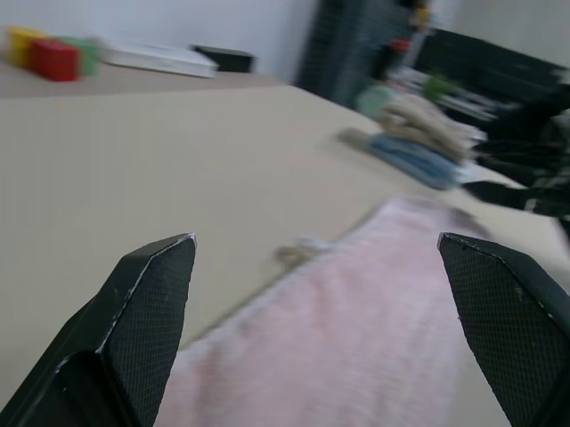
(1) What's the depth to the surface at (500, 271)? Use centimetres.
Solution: Around 7 cm.
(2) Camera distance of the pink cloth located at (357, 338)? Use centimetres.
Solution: Around 20 cm.
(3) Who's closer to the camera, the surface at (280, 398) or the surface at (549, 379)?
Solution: The surface at (549, 379).
